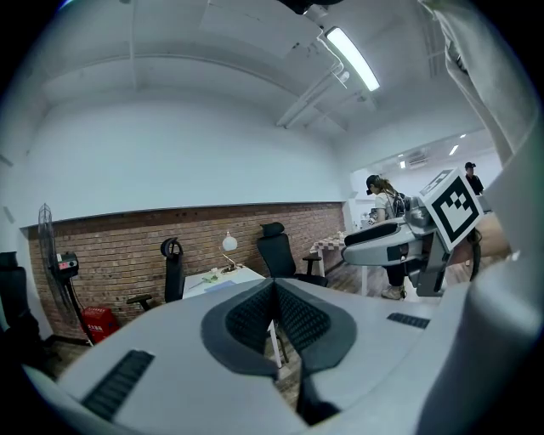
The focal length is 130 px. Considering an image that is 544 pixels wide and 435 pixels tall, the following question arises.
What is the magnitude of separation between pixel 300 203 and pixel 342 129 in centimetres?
224.0

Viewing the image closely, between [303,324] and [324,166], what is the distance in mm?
2856

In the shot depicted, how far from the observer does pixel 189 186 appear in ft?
3.582

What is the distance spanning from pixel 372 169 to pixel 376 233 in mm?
5136

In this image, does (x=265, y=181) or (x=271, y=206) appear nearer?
(x=265, y=181)

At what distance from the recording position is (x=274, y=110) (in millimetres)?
1840

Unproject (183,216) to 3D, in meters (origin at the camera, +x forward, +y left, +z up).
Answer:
(1.138, 0.911, 0.012)

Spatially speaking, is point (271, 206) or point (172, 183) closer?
point (172, 183)

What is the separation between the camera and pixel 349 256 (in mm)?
157

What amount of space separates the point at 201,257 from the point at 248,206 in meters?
0.784

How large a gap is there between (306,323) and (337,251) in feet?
9.766

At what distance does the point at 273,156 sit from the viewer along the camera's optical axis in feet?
5.642

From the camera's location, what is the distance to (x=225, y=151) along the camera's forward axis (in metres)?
1.331

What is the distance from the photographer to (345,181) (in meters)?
2.842

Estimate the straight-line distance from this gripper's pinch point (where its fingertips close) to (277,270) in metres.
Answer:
1.366

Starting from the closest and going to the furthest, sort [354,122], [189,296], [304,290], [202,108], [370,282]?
1. [304,290]
2. [189,296]
3. [202,108]
4. [370,282]
5. [354,122]

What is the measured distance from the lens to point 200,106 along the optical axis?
117.2cm

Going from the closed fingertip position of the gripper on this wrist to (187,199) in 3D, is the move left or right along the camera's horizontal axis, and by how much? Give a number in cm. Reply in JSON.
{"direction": "left", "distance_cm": 81.9}

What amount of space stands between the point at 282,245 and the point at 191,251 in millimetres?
1025

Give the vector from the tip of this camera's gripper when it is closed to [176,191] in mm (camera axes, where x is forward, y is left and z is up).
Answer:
(906, 912, 294)

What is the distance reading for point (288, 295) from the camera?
8.3 centimetres

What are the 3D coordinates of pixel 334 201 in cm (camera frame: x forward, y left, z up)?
(251.1, -126.6, 32.6)

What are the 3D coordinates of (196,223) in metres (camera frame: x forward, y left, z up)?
(1.207, 0.792, -0.067)

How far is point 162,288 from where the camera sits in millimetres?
920

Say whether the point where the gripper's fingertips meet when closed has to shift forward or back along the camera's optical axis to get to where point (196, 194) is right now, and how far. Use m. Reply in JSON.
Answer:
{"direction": "forward", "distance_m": 1.014}

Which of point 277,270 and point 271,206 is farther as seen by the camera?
point 271,206

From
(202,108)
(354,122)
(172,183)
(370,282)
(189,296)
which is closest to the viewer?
(189,296)
